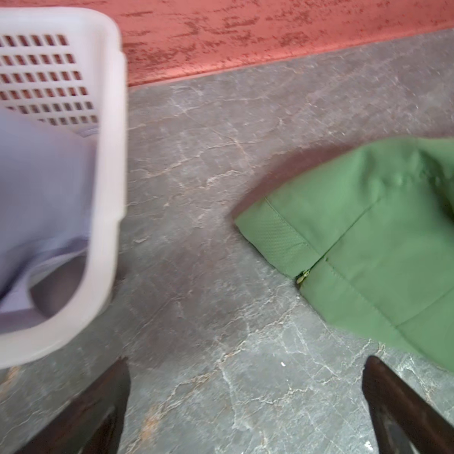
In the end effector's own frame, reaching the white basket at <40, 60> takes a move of 0.190 meters left, 0.109 meters up and 0.212 meters forward.
